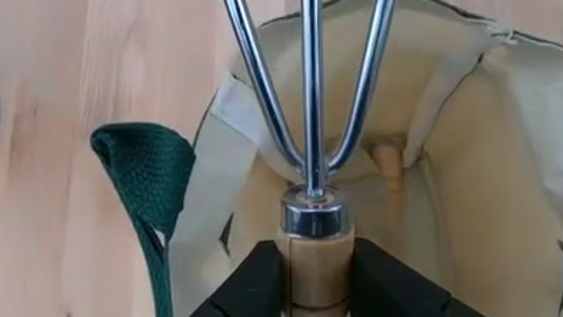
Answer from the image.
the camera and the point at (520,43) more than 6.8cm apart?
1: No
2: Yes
2
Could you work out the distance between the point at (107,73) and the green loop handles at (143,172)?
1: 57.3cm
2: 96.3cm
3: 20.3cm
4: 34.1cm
3
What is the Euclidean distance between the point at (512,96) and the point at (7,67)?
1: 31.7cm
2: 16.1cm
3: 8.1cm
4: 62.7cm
1
